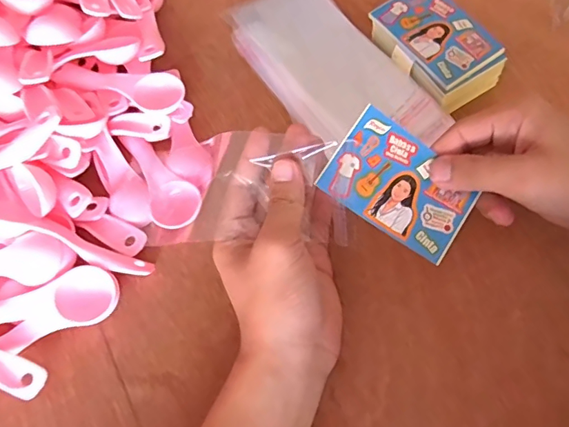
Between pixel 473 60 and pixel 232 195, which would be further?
pixel 473 60

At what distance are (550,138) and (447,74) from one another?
107 mm

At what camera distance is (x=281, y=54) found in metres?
0.389

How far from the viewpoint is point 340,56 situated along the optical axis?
38.1 cm

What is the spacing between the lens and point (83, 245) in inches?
13.18

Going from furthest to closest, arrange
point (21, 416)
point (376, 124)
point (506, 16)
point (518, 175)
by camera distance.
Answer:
point (506, 16) → point (21, 416) → point (376, 124) → point (518, 175)

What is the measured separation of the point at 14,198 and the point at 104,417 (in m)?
0.159

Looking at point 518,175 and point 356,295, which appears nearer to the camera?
point 518,175

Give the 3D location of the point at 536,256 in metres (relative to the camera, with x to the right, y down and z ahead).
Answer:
(0.180, 0.031, 0.315)

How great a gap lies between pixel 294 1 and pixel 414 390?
327mm

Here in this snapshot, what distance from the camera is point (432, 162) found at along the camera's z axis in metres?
0.286

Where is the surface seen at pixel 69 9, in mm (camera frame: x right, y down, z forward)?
(-169, -164, 405)

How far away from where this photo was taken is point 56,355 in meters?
0.324

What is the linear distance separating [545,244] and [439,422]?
14.5cm

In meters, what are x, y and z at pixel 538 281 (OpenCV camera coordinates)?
(0.178, 0.048, 0.308)

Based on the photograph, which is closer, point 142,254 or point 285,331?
point 285,331

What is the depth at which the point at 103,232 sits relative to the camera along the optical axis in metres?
0.347

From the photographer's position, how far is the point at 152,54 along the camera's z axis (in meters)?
0.377

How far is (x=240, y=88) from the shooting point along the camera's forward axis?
0.399 m

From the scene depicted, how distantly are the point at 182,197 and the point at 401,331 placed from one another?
177mm

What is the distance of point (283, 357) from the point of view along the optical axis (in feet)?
0.814

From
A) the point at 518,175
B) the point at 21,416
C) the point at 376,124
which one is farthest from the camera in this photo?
the point at 21,416

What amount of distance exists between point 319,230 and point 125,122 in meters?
0.170
